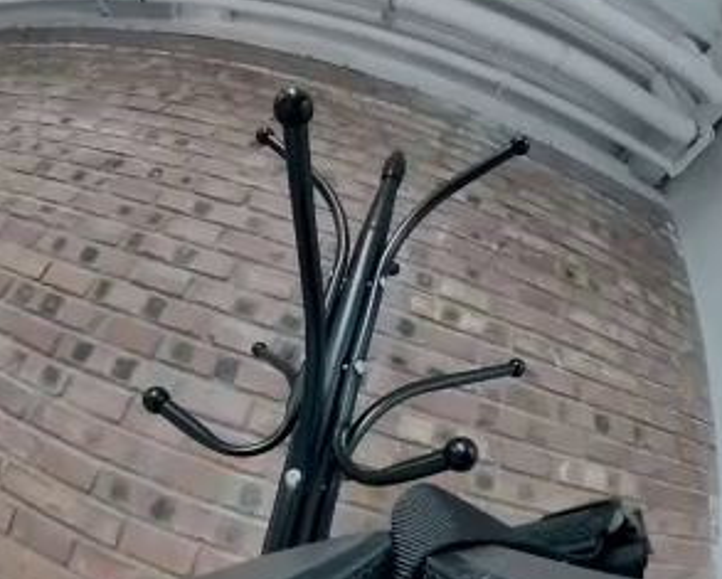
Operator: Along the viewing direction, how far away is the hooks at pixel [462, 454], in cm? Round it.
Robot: Maybe 20 centimetres.
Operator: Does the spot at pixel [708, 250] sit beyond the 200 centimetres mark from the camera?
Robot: no
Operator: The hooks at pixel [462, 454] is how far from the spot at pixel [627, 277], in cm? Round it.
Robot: Straight line: 97 centimetres.
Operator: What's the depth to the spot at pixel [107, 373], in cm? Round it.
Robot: 53 centimetres from the camera.
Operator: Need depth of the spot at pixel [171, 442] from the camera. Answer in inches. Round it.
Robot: It's 20 inches away.
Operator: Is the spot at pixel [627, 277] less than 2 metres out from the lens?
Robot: yes
